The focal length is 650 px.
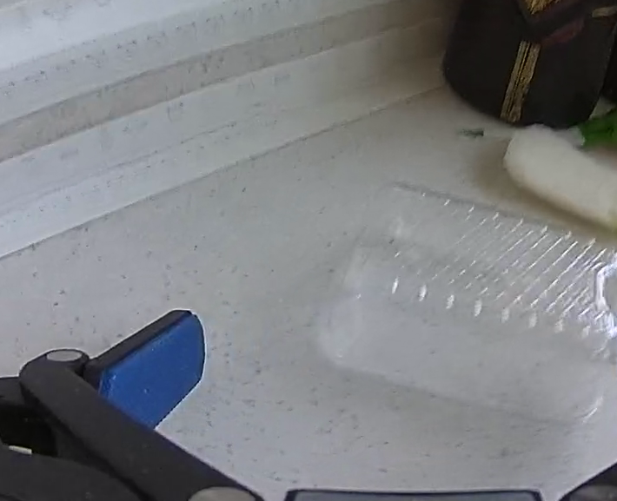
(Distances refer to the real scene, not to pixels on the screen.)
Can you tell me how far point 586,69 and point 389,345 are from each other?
120mm

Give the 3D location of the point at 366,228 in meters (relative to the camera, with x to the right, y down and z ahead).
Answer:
(0.018, -0.007, 0.197)

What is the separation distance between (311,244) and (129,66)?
0.251ft

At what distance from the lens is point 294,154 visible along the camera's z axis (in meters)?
0.216

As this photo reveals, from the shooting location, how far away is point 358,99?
23.0cm

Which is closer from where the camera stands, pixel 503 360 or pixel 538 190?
pixel 503 360

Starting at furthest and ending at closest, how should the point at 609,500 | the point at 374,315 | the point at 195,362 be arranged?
the point at 374,315, the point at 195,362, the point at 609,500

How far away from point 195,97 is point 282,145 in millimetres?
35

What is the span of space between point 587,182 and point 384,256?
0.074m

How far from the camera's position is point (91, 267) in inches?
7.33

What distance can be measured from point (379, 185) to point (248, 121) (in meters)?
0.049

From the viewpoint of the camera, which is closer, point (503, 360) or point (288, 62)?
point (503, 360)

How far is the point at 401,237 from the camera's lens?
19.5 centimetres

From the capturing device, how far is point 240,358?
17.0 centimetres

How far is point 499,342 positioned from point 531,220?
4.7 centimetres

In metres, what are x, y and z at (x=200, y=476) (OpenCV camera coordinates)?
(-0.013, 0.026, 0.071)

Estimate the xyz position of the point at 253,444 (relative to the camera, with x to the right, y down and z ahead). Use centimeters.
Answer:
(-1.5, 4.8, 15.6)

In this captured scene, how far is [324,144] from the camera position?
0.220 m

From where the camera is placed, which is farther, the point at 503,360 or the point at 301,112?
the point at 301,112

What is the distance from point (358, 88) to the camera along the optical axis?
23.1 centimetres

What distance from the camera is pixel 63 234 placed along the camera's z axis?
0.633 ft

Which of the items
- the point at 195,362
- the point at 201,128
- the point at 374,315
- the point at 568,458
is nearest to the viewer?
the point at 195,362

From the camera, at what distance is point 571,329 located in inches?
6.84
